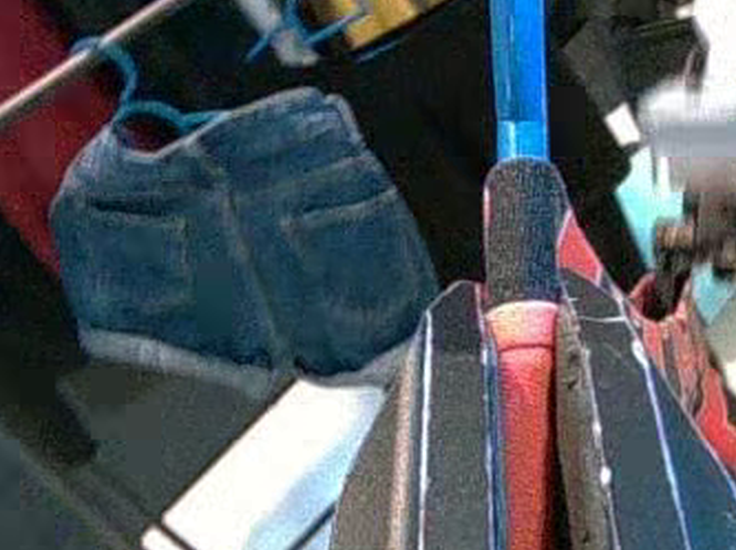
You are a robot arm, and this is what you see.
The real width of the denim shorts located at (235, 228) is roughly 14 inches.
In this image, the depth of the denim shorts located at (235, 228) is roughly 33 inches.
